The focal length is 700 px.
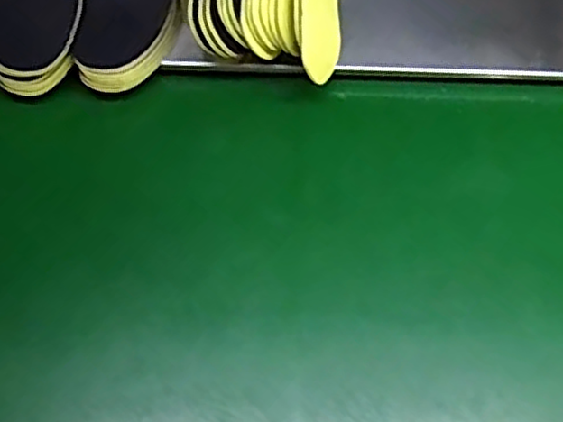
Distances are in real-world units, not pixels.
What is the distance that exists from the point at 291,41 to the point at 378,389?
0.370m

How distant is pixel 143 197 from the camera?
0.759 metres

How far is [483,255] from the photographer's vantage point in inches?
27.00

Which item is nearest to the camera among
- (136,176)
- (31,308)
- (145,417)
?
(145,417)

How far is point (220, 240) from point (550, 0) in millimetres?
678

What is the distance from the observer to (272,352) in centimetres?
65.0

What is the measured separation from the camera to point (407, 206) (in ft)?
2.377

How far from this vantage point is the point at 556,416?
0.623m

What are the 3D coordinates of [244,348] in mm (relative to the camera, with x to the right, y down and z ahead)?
(-33, 127, 653)

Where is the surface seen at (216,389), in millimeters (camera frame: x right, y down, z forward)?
(-57, 158, 630)

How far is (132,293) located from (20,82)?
0.269 metres

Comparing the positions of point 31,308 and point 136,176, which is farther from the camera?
point 136,176

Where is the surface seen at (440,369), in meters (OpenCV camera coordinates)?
(0.145, 0.143, 0.634)

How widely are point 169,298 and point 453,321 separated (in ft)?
0.890

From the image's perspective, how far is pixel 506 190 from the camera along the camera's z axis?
2.381ft

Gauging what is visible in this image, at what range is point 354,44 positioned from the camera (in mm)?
1102

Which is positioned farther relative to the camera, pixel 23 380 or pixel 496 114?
pixel 496 114

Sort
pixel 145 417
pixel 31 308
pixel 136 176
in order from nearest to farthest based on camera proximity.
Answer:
pixel 145 417 < pixel 31 308 < pixel 136 176

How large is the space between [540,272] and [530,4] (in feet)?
1.794

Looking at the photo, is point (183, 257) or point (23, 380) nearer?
point (23, 380)

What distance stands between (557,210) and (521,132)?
105mm

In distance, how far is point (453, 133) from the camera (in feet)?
2.514

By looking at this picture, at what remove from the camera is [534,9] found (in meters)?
1.059
